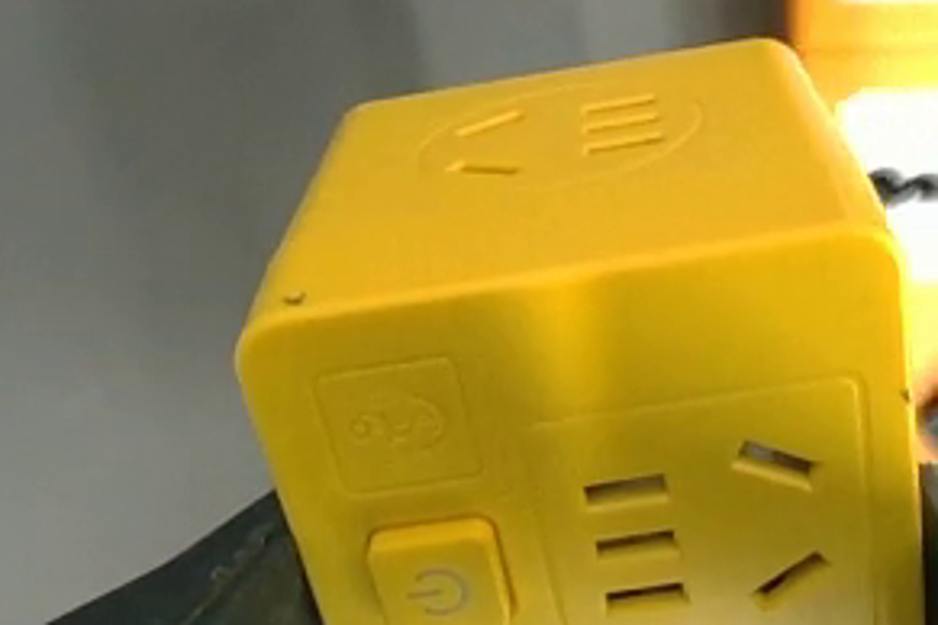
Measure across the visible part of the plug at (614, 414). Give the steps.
Real size: about 5.5 cm
Endpoints: (271, 464), (902, 374)
Size in pixels = sqrt((902 - 271)^2 + (464 - 374)^2) = 637 px
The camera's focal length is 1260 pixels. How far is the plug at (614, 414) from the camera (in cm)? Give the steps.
Distance = focal length * real size / size in pixels = 1260 * 5.5 / 637 = 10.9 cm
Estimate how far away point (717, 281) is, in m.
0.10
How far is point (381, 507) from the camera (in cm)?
11.1
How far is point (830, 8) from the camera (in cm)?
20.9
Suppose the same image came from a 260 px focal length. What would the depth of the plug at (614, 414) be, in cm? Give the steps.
Distance = focal length * real size / size in pixels = 260 * 5.5 / 637 = 2.2 cm
